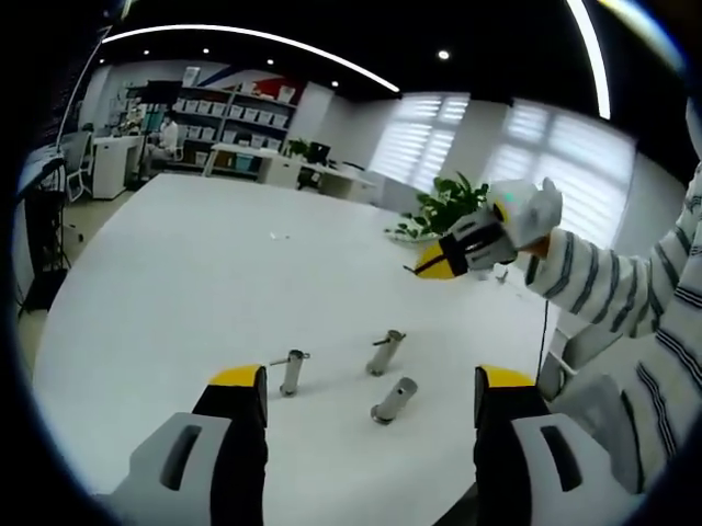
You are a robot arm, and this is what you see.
1. Next, the distance between the point at (353, 273) and the point at (314, 145). I need it in mm. A rough figure will do.
3576 mm
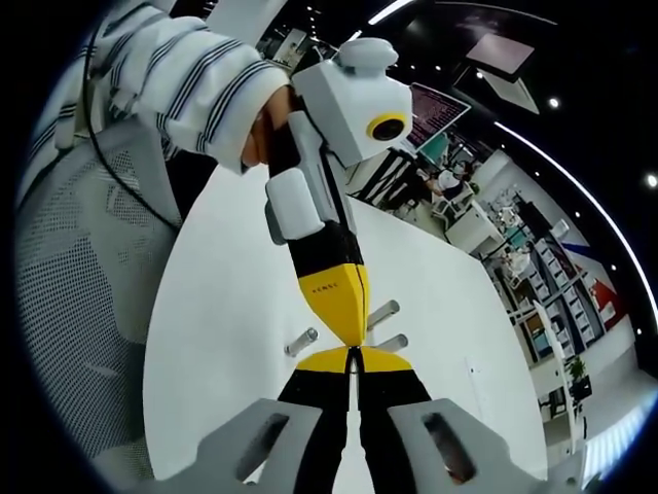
2. Next, the distance between the point at (232, 244) and the point at (404, 277). I need it in mm. A rough figure will do.
352 mm
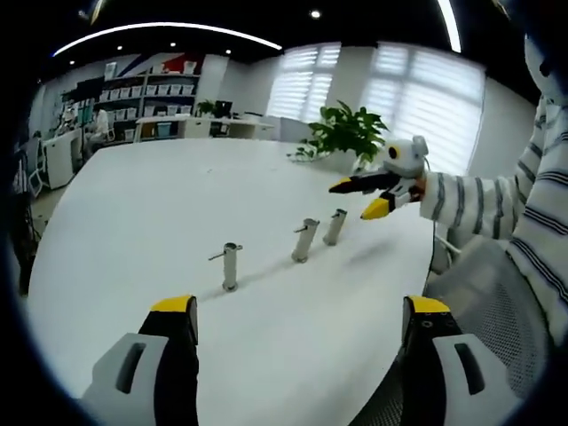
3. Next, the distance between the point at (332, 88) and the point at (190, 343). I need it in mm. A rough figure will do.
3486 mm
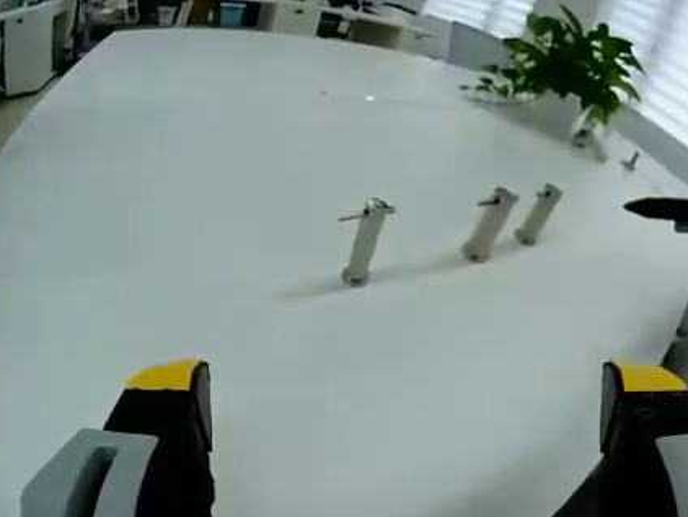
4. Next, the distance between the point at (626, 384) and the point at (318, 313). I need it in mm. A rough figure will do.
172 mm
